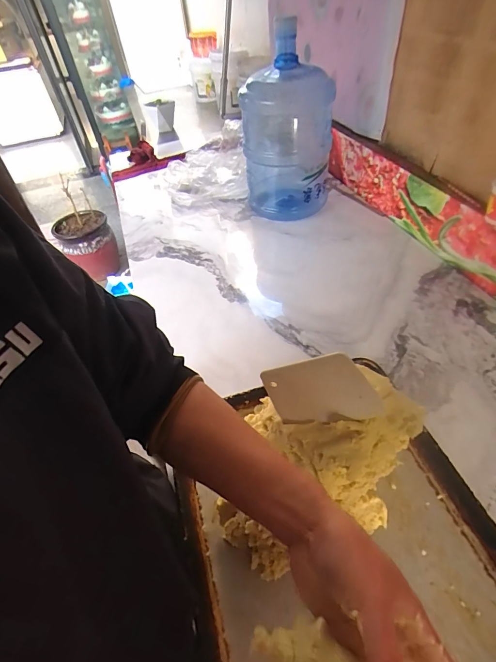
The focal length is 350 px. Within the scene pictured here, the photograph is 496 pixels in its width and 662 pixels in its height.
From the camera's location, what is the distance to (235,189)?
1285 mm

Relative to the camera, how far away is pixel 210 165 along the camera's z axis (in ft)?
4.580

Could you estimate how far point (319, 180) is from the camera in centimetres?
106.4

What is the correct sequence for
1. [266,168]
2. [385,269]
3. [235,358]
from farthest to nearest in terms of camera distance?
1. [266,168]
2. [385,269]
3. [235,358]

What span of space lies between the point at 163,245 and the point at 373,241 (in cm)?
64.9

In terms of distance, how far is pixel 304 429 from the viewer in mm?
427

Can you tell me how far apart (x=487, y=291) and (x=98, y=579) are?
3.108ft

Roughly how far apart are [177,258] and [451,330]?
0.761 metres

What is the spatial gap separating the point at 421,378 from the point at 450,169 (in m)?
0.565

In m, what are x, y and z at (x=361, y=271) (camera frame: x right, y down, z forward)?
(0.309, -0.161, 0.948)

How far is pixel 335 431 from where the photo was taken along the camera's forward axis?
1.335 feet

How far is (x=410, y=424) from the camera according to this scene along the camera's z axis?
404 millimetres

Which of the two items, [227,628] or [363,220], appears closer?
[227,628]

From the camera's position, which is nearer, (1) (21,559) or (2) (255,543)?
(1) (21,559)

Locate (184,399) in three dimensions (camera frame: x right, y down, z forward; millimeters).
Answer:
(-61, 65, 334)

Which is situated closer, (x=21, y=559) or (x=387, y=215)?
(x=21, y=559)

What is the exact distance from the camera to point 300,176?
45.12 inches

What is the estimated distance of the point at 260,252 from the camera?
1074 millimetres

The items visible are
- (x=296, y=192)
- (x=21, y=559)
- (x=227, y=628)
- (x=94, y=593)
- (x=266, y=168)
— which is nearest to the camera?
(x=21, y=559)

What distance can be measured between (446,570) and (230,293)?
69.3 centimetres

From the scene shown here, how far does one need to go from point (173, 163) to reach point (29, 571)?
1490 millimetres

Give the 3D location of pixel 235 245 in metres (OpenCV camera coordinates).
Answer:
(-0.040, -0.275, 1.122)

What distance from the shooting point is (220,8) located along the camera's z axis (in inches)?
71.38
